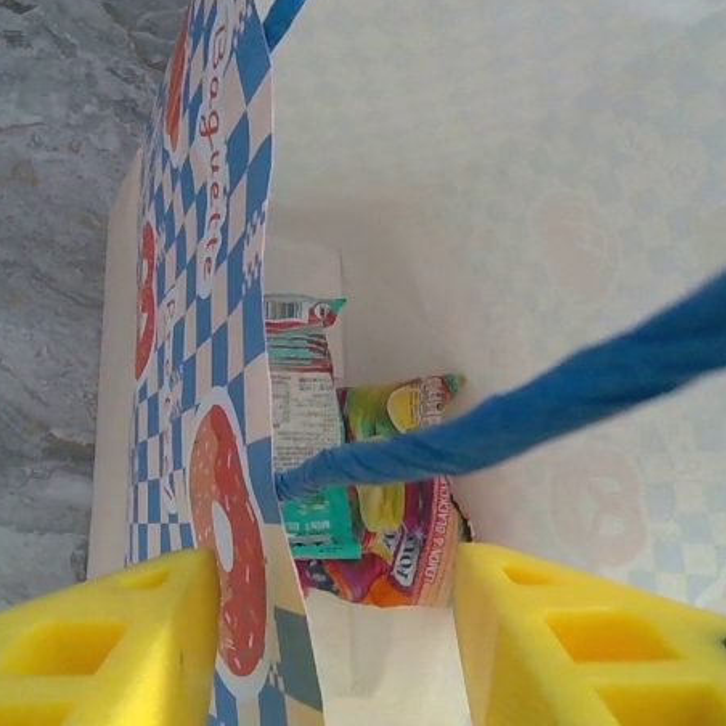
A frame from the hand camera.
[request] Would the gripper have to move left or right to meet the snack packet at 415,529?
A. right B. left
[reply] A.
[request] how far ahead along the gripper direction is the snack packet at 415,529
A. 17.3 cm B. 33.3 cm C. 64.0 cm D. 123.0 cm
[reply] A.
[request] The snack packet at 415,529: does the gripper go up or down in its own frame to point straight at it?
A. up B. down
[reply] B.
